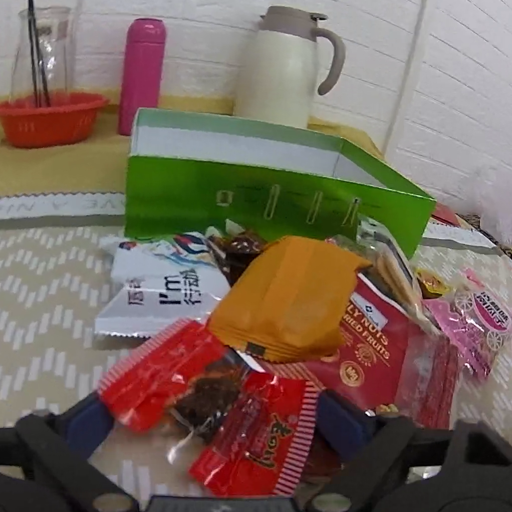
Swinging the camera right or left: which one points it more at the red bowl at (x=63, y=123)?
Answer: left
To protect a centred gripper from the red bowl at (x=63, y=123), on which side should a bumper pad go, left or right?
Answer: left
